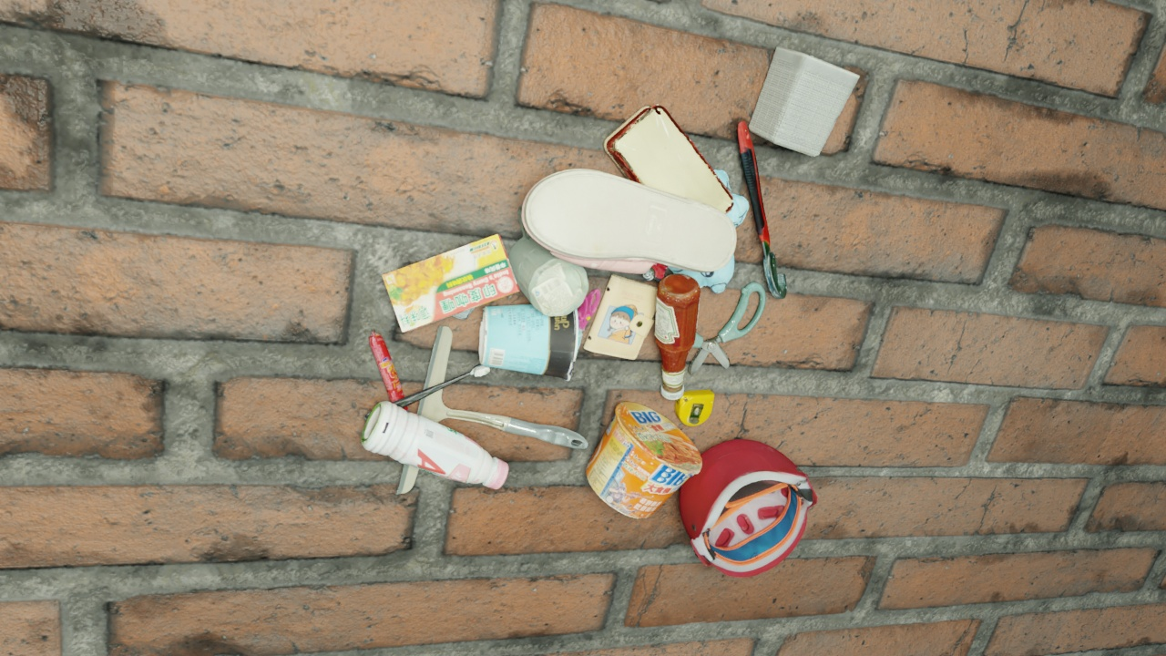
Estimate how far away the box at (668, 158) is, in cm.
106.7
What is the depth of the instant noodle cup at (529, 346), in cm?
110.7
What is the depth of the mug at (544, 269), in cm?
106.5
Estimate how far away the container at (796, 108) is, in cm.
110.0
